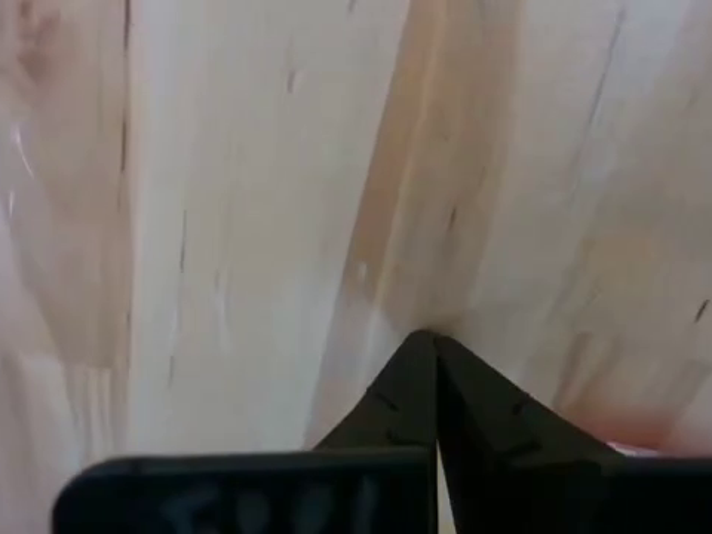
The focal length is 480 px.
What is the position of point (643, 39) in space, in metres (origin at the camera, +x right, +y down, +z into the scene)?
(0.050, -0.039, 0.079)

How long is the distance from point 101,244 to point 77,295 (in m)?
0.015

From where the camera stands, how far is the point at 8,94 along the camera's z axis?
0.093 m

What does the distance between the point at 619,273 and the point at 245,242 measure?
0.079m

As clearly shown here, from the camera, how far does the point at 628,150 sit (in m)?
0.087

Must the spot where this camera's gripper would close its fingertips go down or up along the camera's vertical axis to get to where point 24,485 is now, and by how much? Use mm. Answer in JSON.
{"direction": "down", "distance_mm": 41}

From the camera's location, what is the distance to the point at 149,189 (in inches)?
3.89

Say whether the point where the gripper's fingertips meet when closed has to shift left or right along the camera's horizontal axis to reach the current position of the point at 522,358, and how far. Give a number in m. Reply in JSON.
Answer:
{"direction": "right", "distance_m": 0.020}

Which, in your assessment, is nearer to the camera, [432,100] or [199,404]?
[432,100]

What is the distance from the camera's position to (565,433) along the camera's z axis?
61mm

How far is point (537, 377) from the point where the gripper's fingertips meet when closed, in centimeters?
2.5

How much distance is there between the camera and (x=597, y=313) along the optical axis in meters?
0.102

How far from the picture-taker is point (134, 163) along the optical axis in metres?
0.097

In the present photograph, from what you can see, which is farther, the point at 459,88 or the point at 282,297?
the point at 282,297

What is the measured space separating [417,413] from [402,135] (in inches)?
1.98

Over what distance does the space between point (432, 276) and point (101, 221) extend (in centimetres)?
6.9

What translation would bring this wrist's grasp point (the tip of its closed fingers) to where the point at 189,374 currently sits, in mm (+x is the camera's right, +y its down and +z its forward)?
(-59, 6, 10)

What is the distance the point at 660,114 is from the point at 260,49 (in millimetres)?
73

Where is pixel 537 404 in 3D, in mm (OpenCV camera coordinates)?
(27, 21, 70)

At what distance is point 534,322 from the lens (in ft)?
0.342

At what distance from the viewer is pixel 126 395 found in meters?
0.122

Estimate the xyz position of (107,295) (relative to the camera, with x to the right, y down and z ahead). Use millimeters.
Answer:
(-55, 6, 110)

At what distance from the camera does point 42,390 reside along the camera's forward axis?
0.124 meters

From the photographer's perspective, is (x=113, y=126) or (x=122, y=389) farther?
(x=122, y=389)

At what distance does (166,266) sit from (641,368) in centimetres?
11.0
